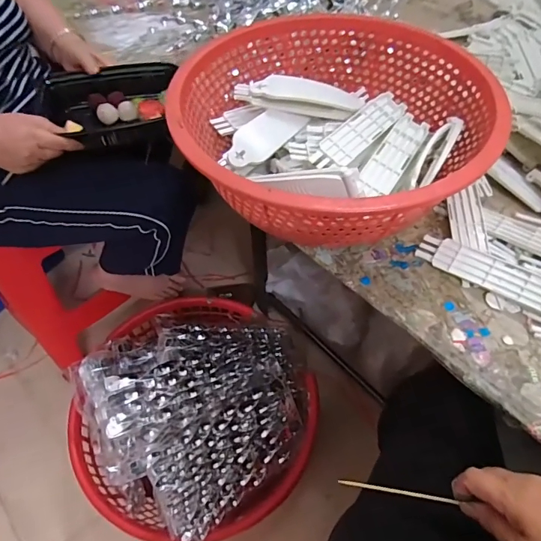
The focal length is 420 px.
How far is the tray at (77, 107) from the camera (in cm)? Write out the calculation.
Edge pixels: (39, 103), (167, 88)
True span ≈ 20.4 cm
Apparent span = √((167 - 39)² + (103 - 88)²) = 129 px
Depth = focal length × true span / apparent span = 420 × 20.4 / 129 = 66.4 cm
